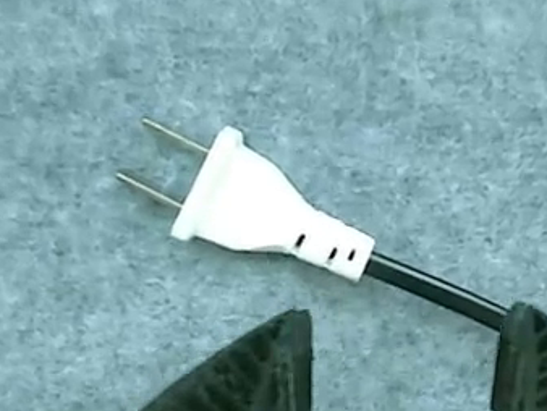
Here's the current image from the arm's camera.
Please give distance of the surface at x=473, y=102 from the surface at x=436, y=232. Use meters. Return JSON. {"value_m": 0.030}
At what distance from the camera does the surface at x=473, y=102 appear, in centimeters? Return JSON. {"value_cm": 15.2}
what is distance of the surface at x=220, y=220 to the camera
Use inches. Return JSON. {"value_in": 5.8}
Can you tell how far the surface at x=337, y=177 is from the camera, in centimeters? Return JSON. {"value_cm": 15.7}
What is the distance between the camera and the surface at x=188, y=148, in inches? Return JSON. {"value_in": 6.1}
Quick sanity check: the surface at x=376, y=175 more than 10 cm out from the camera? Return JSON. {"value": true}
